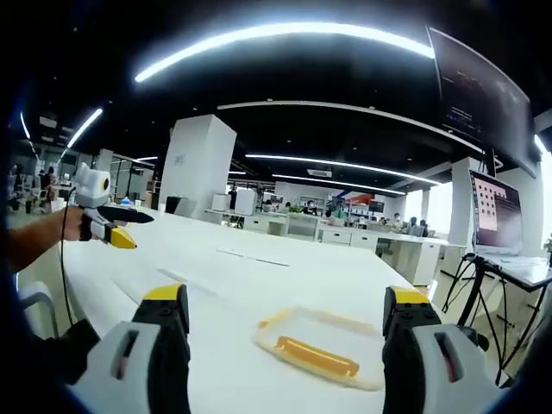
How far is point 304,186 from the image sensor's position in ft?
17.407

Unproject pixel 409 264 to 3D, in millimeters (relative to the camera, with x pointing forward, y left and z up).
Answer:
(2425, -2038, -874)

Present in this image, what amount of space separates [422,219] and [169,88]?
713.7cm

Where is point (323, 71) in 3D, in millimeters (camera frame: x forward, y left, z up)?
(1836, -499, 1843)

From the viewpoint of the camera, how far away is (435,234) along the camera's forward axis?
4.036m

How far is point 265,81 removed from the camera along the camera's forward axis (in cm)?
218.8

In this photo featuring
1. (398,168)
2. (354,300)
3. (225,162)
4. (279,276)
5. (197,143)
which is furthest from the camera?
(398,168)

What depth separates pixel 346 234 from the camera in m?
2.437

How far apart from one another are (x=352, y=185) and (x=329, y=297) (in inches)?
204.99

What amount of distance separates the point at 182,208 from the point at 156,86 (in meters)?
2.372

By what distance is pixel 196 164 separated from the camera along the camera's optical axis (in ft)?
9.795

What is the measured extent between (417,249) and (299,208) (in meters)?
3.493

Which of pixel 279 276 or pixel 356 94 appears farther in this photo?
pixel 356 94

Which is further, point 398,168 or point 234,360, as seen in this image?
point 398,168

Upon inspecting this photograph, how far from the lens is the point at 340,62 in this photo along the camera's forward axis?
63.49 inches

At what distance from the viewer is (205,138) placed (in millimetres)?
2982

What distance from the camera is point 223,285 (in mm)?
389
